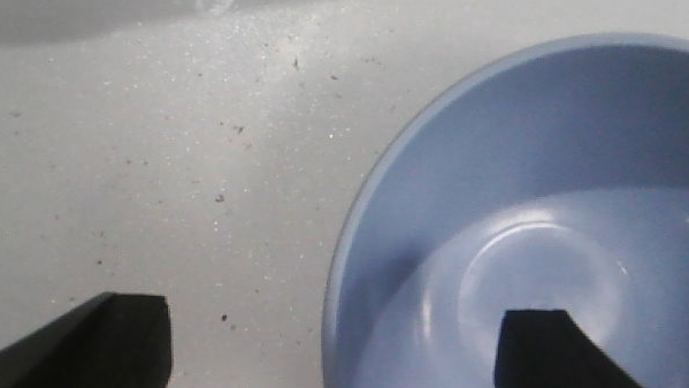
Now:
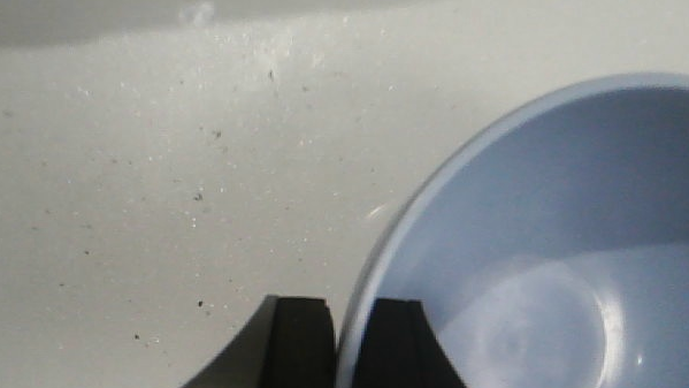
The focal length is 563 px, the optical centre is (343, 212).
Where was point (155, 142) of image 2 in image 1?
[173, 140]
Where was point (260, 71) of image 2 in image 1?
[284, 61]
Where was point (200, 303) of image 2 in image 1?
[224, 317]
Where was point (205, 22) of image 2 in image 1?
[223, 11]
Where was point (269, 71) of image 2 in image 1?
[294, 60]
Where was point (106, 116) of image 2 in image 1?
[119, 114]
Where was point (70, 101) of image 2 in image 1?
[81, 100]
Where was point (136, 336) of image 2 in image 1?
hidden
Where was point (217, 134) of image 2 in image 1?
[240, 129]
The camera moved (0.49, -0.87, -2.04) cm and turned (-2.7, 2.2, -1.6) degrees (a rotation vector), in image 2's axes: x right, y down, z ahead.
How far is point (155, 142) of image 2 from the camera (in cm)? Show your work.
Match in image 1: (173, 140)
Lens distortion: small
Corrected for the turn = (173, 140) rotated by (2.7, -2.2, 1.6) degrees = (150, 107)
Parallax in y = 107 - 142 = -35 px
Pixels from centre = 107 - 212 = -105 px
Depth = (focal length × move down - pixels from centre × move ahead) / parallax = (563 × (-0.87) - (-105) × (-2.04)) / (-35) = (-489.81 - 214.2) / (-35) = -704.01 / (-35) = 20.1 cm
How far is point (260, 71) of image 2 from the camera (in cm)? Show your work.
Match in image 1: (284, 61)
Lens distortion: small
Corrected for the turn = (284, 61) rotated by (2.7, -2.2, 1.6) degrees = (266, 29)
Parallax in y = 29 - 71 = -42 px
Pixels from centre = 29 - 212 = -183 px
Depth = (focal length × move down - pixels from centre × move ahead) / parallax = (563 × (-0.87) - (-183) × (-2.04)) / (-42) = (-489.81 - 373.32) / (-42) = -863.13 / (-42) = 20.6 cm
